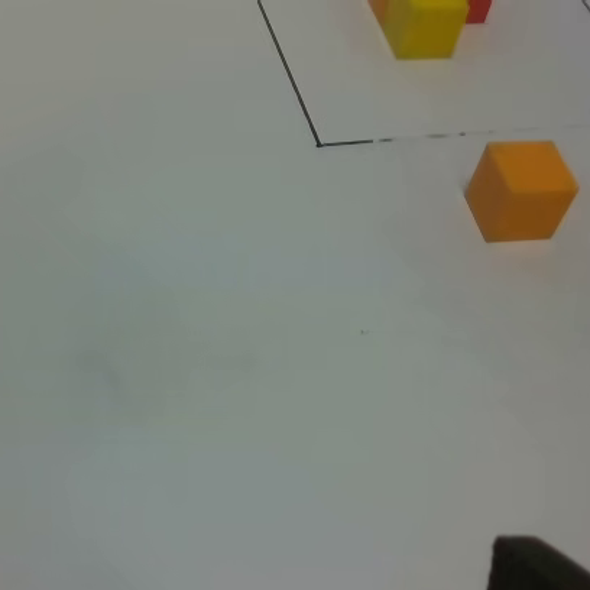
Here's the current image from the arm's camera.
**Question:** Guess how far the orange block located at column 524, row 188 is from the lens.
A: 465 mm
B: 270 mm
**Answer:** A

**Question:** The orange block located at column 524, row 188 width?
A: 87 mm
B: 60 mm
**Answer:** B

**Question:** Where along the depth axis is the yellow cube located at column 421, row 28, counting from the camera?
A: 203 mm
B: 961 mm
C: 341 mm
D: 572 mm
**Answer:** D

